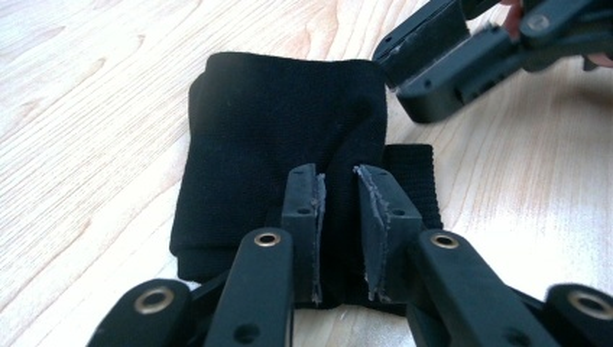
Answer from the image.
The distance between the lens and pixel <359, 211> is 9.6 cm.
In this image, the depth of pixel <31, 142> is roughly 16.2 cm.
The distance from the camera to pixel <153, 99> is 18.3 cm.
